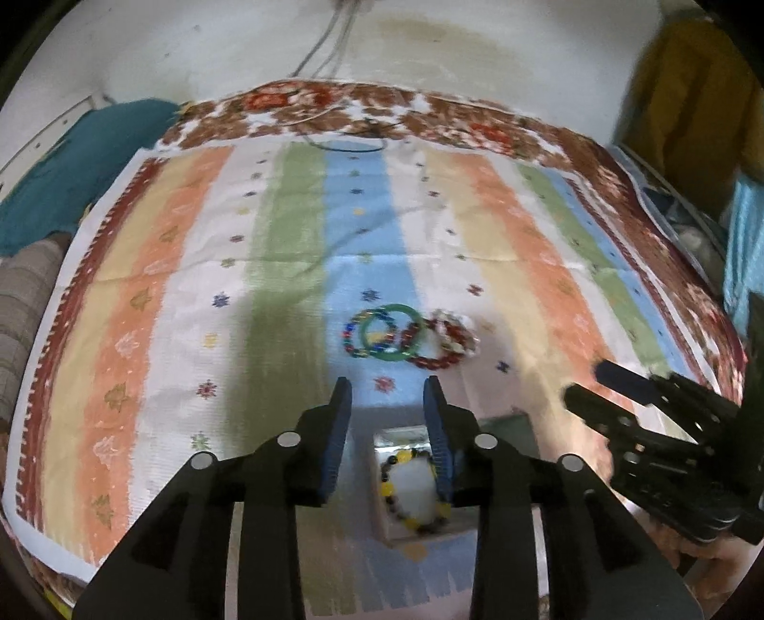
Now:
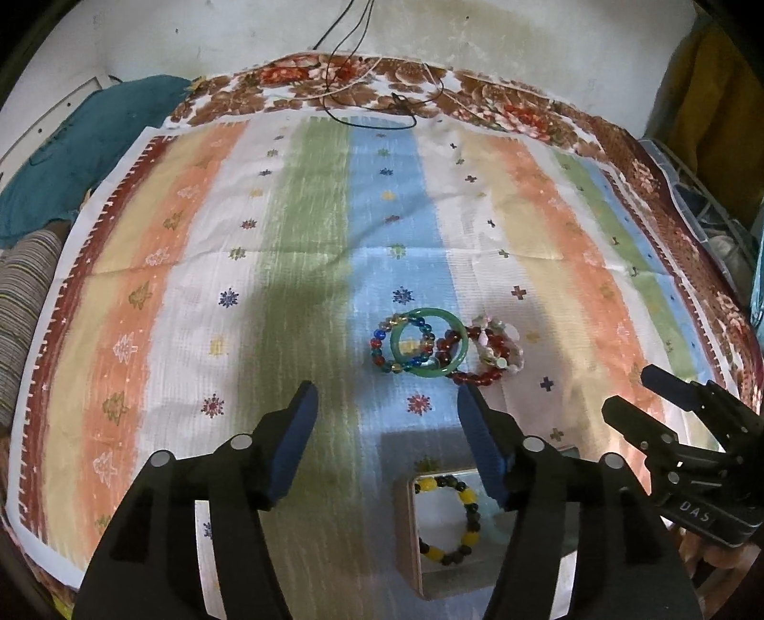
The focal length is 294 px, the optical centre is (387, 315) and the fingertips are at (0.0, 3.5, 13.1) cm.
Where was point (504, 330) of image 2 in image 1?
[461, 321]
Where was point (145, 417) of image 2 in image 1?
[145, 403]
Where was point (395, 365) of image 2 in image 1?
[363, 352]
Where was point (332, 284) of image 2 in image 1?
[309, 287]
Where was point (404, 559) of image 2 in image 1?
[378, 524]
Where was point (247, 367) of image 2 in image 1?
[237, 356]
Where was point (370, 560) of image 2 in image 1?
[346, 526]
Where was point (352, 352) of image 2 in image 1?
[326, 342]
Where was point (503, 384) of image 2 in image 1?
[461, 367]
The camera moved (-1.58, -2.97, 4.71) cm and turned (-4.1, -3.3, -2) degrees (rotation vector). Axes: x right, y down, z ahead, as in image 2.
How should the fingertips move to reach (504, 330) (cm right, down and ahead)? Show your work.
Match in image 1: (461, 321)
Lens distortion: small
Without the rotation = (461, 321) rotated by (4.1, 3.3, 2) degrees = (479, 303)
Disparity in y = 303 − 330 = -27 px
Pixels from centre = 303 − 315 = -12 px
Depth = (focal length × move down − pixels from centre × move ahead) / disparity = (294 × (-2.97) − (-12) × 4.71) / (-27) = (-873.18 − (-56.52)) / (-27) = -816.66 / (-27) = 30.2 cm
Right of the camera ≈ 12.8 cm
Down from the camera ≈ 1.7 cm
From the fingertips = (right, down, depth) − fingertips = (12.8, 1.7, 30.2) − (0.0, 3.5, 13.1) = (12.8, -1.8, 17.1) cm
Between the fingers? no
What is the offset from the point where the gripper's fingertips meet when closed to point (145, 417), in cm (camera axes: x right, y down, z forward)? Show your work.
Match in image 1: (145, 403)
Lens distortion: too large to triangulate
Depth by eye ≈ 19.8 cm
Right of the camera ≈ -23.3 cm
Down from the camera ≈ 9.8 cm
From the fingertips = (right, down, depth) − fingertips = (-23.3, 9.8, 19.8) − (0.0, 3.5, 13.1) = (-23.3, 6.3, 6.7) cm
Between the fingers? no
